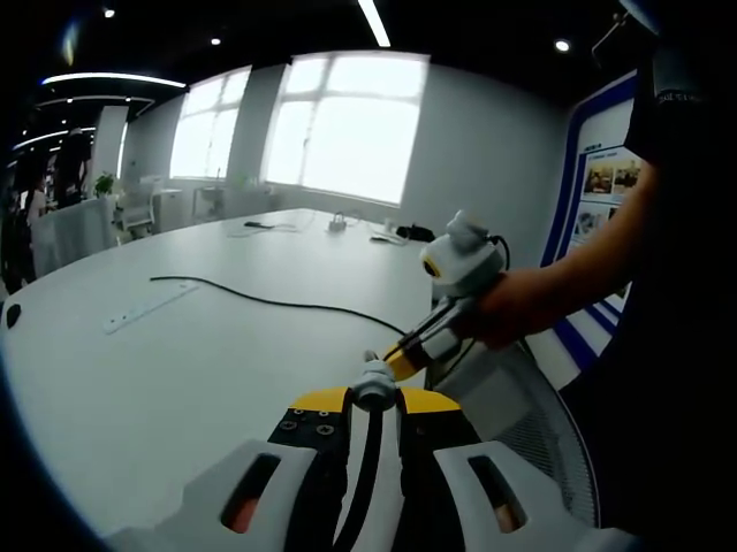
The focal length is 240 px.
Q: What is the depth value of pixel (276,247)?
1) 93.6 centimetres
2) 62.0 centimetres
A: 1) 93.6 centimetres
Q: What distance is there between pixel (559,291) and pixel (503,128)?
1) 80.9 centimetres
2) 419.2 centimetres
3) 139.9 centimetres
4) 242.2 centimetres
A: 4) 242.2 centimetres
Q: Depth reading at pixel (332,299)?
1) 27.1 centimetres
2) 62.9 centimetres
3) 17.8 centimetres
4) 41.3 centimetres
A: 2) 62.9 centimetres
Q: Tell me whether pixel (559,291) is closer to the camera than pixel (458,368).
1) No
2) Yes
A: 2) Yes
Q: Find which of pixel (462,158) and pixel (326,168) lies farther from the camera.
1) pixel (462,158)
2) pixel (326,168)
A: 2) pixel (326,168)
Q: Judge whether pixel (503,128) lies more than 100 centimetres away from the camera.
1) No
2) Yes
A: 2) Yes
Q: Judging from the image, how far is pixel (462,158) from pixel (326,168)?
1) 307.1 centimetres
2) 144.8 centimetres
A: 2) 144.8 centimetres
